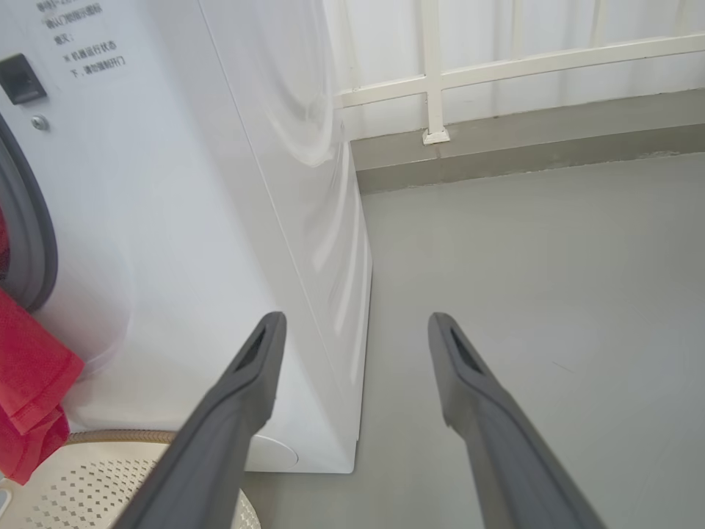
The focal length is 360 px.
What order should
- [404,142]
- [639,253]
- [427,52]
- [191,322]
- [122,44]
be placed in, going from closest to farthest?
1. [122,44]
2. [191,322]
3. [639,253]
4. [427,52]
5. [404,142]

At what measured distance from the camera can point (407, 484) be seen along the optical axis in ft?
1.354

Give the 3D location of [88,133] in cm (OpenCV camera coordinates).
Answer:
(-13.6, -6.7, 17.7)

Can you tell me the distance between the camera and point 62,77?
0.159m

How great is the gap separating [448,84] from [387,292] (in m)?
0.581

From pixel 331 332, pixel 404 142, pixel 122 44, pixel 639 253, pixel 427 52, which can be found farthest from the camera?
pixel 404 142

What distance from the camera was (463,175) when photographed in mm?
924

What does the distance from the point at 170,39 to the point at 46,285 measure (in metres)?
0.236

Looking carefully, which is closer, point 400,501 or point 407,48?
point 400,501

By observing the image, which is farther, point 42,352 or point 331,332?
point 331,332

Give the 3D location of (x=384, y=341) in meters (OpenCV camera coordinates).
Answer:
(0.050, 0.124, 0.584)

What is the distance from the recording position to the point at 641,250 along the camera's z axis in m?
0.613

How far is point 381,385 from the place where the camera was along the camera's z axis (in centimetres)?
52.3

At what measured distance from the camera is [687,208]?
0.666 meters

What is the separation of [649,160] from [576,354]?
606 millimetres

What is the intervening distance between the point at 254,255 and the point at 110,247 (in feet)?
0.350

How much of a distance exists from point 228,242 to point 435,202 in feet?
2.393

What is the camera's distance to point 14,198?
8.77 inches

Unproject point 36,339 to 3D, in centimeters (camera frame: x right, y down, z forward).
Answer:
(-24.9, 5.9, 27.0)

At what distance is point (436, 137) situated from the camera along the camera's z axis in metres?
0.979

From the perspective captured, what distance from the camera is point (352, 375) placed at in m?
0.450

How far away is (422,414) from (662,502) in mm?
255

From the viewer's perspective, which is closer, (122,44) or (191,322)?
(122,44)
